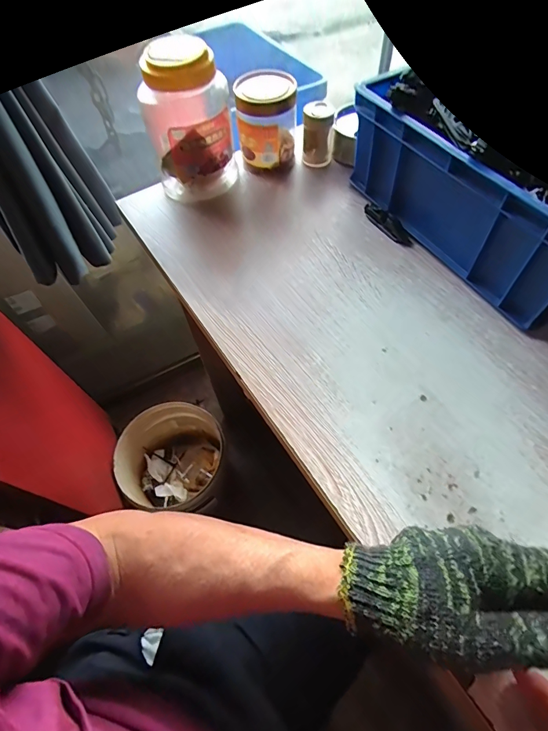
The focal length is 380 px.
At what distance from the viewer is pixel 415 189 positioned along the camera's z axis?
0.460m

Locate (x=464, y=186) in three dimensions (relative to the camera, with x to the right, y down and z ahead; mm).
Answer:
(196, -184, 391)

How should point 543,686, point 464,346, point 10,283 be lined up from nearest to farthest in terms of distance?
point 543,686, point 464,346, point 10,283

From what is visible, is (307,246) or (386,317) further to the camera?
(307,246)

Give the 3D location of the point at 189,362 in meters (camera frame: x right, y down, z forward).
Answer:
(-0.272, -0.008, 1.219)

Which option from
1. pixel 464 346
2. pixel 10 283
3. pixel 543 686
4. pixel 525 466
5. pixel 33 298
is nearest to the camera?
pixel 543 686

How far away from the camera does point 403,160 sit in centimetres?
45.4

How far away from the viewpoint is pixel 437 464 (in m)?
0.348

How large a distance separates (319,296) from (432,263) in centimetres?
14.9

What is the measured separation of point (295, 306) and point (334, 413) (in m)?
0.140

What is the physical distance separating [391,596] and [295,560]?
6.9 cm

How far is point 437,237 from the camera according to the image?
1.523ft

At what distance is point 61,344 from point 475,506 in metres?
1.207

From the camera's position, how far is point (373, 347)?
0.416 meters

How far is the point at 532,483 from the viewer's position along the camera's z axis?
335 mm

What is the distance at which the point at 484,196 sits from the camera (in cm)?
37.1

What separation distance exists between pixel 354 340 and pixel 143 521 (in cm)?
27.5

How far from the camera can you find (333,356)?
0.415 metres

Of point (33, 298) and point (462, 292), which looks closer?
point (462, 292)

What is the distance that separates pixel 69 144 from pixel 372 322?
61.3 centimetres

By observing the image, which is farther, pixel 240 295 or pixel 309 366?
pixel 240 295

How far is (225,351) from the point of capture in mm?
421

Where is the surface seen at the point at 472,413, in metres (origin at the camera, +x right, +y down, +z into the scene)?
(0.194, 0.047, 0.371)
